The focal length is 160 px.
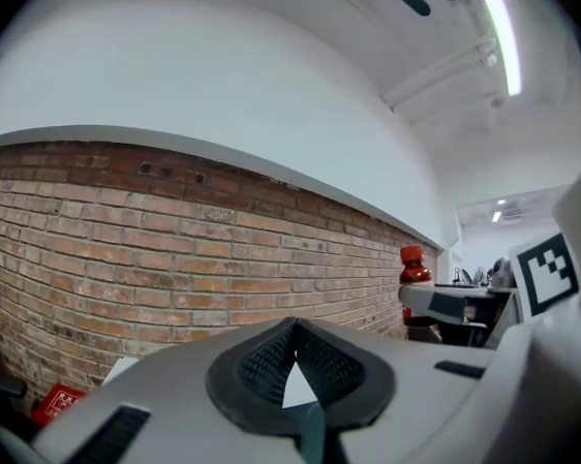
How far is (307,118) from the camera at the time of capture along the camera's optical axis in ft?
1.951

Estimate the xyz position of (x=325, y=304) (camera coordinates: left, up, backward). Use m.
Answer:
(-0.161, -0.337, -0.673)

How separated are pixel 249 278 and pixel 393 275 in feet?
3.485

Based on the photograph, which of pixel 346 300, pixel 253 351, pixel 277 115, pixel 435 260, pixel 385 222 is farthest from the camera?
pixel 435 260

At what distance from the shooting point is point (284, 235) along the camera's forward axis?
62.1 centimetres

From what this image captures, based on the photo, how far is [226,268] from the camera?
19.50 inches

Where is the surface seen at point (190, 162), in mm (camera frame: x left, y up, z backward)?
(348, 247, -476)

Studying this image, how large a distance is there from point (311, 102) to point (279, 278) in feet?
2.662

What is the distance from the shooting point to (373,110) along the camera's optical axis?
40.20 inches

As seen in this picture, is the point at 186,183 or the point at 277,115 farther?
the point at 277,115

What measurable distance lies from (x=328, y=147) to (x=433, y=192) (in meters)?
2.103

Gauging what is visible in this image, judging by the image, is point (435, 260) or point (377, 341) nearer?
point (377, 341)

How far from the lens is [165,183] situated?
43.0 cm

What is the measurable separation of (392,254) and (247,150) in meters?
1.162

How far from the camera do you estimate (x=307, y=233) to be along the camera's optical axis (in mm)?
676

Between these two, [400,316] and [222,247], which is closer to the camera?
[222,247]

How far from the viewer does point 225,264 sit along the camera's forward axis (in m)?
0.495

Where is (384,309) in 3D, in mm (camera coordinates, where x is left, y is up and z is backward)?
(-661, -542, -925)

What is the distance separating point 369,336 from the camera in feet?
0.224

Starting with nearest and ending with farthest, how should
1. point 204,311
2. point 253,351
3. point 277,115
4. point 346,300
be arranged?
point 253,351 < point 204,311 < point 277,115 < point 346,300

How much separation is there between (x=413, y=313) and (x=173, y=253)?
57.9 centimetres

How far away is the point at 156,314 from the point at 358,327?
95.7 cm

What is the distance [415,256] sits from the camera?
0.167 m
